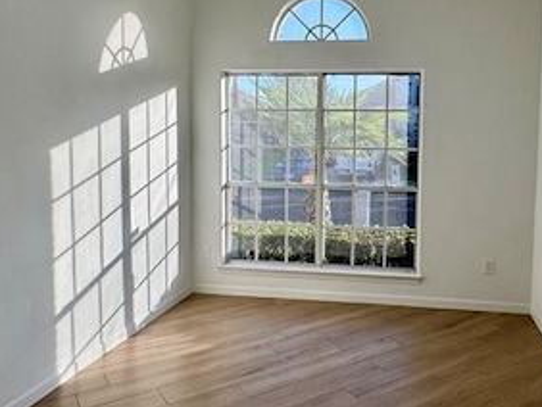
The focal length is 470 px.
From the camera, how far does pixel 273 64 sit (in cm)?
372

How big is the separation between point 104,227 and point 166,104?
1.06 m

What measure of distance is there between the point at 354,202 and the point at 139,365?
75.0 inches

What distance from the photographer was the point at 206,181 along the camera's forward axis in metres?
4.02

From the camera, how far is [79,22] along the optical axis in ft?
8.85

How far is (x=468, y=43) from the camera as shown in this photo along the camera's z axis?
3241 millimetres

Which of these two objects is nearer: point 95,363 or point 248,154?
point 95,363

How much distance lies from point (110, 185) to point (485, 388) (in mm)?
2437

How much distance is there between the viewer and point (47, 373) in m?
2.73

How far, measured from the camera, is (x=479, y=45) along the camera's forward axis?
127 inches

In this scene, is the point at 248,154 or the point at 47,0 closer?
the point at 47,0

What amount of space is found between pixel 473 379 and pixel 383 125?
1.94m

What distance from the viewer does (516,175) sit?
3290mm

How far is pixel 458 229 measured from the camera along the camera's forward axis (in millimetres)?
3481

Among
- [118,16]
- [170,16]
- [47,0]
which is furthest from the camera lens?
[170,16]

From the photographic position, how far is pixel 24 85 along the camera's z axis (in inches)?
94.5

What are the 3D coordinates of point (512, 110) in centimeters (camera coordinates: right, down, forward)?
(182, -70, 322)

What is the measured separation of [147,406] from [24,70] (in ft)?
5.64

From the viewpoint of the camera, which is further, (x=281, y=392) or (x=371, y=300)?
(x=371, y=300)

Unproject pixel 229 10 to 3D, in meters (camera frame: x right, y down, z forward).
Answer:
(-0.29, -1.55, 3.75)

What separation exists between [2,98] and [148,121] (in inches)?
46.0

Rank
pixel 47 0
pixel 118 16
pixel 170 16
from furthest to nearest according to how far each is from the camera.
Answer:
pixel 170 16, pixel 118 16, pixel 47 0

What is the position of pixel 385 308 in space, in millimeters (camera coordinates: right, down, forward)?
(933, 802, 3679)
